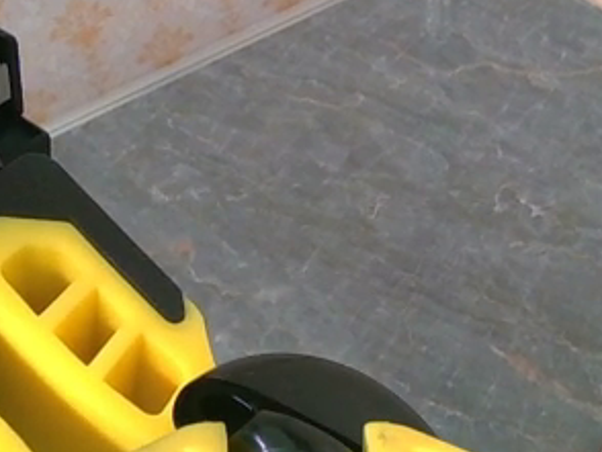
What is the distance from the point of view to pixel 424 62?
2.215 feet

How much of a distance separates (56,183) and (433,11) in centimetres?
63.4

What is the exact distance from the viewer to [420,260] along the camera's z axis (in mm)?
540

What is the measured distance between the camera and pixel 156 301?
0.135 m

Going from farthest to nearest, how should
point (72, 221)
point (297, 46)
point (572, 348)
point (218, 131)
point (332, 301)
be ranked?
point (297, 46) > point (218, 131) > point (332, 301) > point (572, 348) > point (72, 221)

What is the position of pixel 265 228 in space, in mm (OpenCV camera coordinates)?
(-25, 1, 570)

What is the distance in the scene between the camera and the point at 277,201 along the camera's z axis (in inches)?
23.03

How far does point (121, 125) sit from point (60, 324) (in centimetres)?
54.8

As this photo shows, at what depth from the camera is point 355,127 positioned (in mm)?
629

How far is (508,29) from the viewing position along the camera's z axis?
0.692 meters

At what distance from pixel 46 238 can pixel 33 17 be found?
1.969 ft

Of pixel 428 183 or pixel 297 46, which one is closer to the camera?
pixel 428 183

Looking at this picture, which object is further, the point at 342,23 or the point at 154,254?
the point at 342,23

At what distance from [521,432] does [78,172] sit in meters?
0.375

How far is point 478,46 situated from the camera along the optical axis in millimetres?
683

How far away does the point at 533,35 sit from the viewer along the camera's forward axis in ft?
2.248

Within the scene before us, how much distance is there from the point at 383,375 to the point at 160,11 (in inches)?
16.84

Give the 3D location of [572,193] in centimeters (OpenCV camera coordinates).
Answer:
(19.2, -2.4, 56.5)

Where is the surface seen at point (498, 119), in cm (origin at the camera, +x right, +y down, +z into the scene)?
(15.4, -8.4, 62.1)

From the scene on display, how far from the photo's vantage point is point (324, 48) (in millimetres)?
701

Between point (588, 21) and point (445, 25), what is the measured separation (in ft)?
0.411

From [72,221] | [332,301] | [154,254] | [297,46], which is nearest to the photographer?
[72,221]

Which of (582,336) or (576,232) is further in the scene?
(576,232)
